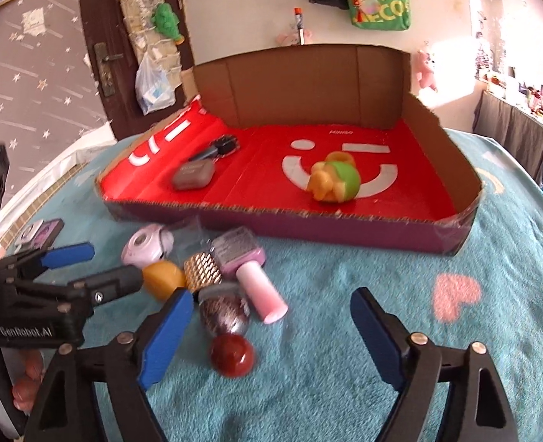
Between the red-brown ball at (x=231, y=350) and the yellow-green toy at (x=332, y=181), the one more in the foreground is the red-brown ball.
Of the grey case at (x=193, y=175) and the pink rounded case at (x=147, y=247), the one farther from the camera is the grey case.
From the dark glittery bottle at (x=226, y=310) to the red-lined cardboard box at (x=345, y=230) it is 0.094 m.
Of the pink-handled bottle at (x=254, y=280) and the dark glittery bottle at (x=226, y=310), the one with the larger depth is the pink-handled bottle.
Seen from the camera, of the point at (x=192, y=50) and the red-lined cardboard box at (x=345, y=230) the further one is the point at (x=192, y=50).
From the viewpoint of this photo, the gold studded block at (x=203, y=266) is 0.156 m away.
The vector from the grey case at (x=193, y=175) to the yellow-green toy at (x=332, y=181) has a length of 0.157 m.
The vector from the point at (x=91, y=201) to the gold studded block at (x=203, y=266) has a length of 0.310 m.
